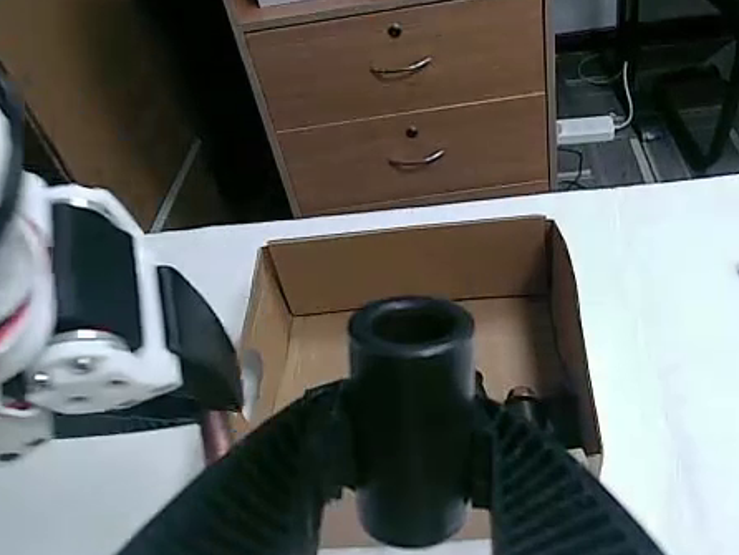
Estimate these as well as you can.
Length of the sleeve? Answer in a sentence.
The overall length of the sleeve works out to 47 mm.
width of the sleeve? Answer in a sentence.
The estimated width of the sleeve is 23 mm.
Please report the distance between the lens and the sleeve. Answer in a sentence.
From where the picture was taken, the sleeve is about 124 mm away.
